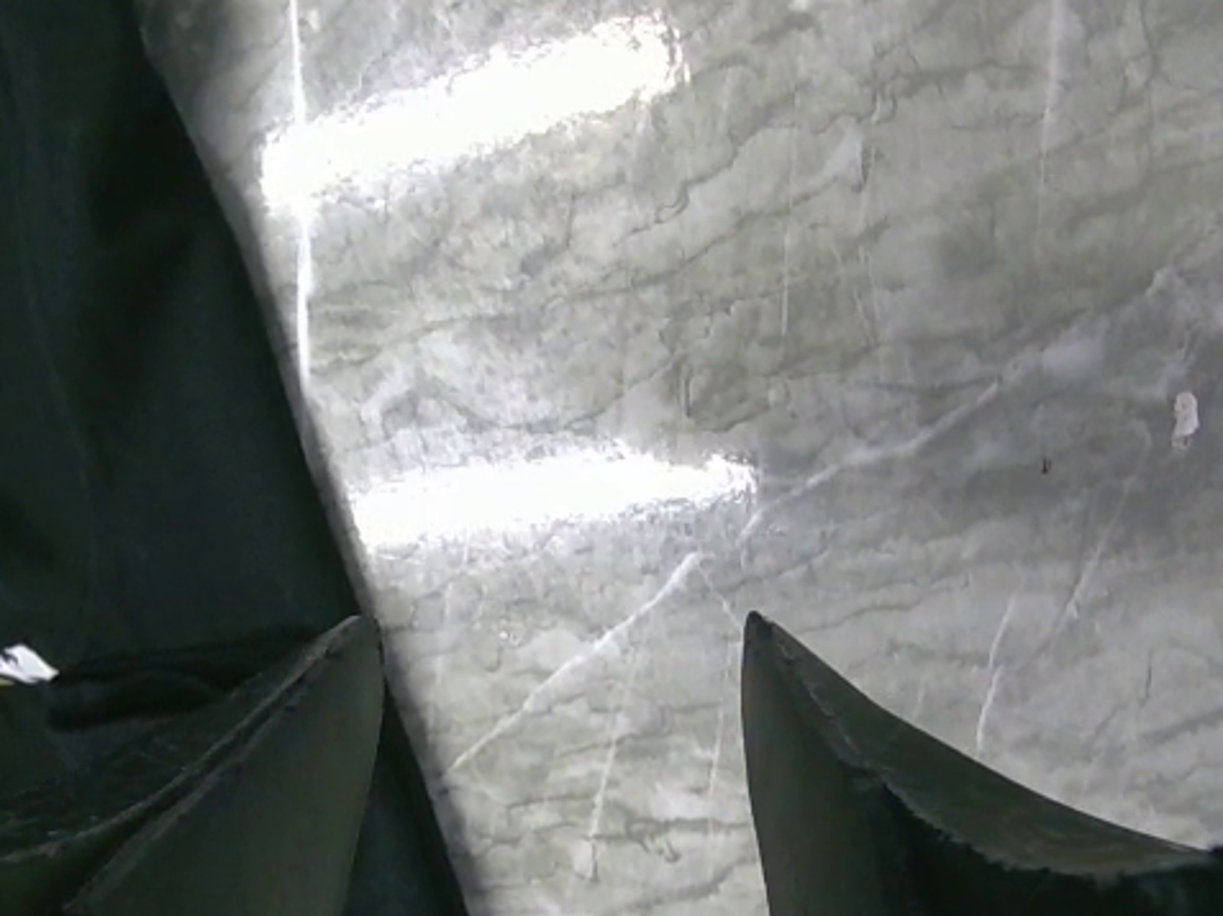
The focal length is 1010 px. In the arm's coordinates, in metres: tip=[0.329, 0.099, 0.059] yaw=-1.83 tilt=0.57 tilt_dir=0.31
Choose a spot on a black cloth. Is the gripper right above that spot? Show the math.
Black cloth: at (26, 440)
Going straight down, the gripper lands at: (648, 521)
Error right in the image ≈ -0.131 m
Error up in the image ≈ 0.009 m
Image right, in the arm's axes = (cos(yaw), sin(yaw)) = (cos(-1.83), sin(-1.83)) = (-0.256, -0.967)
Image up, in the arm's axes = (-sin(yaw), cos(yaw)) = (0.967, -0.256)
Move = error right × image right + error up × image up = -0.131 × (-0.256, -0.967) + 0.009 × (0.967, -0.256) = (0.042, 0.124) m
New position = tip + move = (0.329, 0.099) + (0.042, 0.124) = (0.371, 0.223) m
Length of the move = √(0.042² + 0.124²) = 0.131 m
Lined up (within 0.02 m)? 0.131 ≥ 0.02, so no
